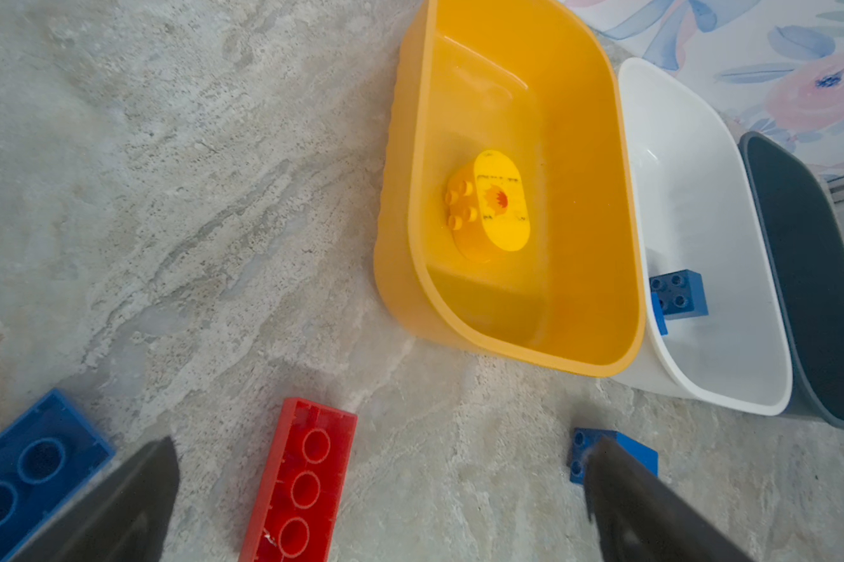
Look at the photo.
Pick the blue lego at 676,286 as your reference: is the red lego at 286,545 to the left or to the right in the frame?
left
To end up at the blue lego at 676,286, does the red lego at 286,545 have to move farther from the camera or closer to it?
farther
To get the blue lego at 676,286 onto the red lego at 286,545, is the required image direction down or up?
down
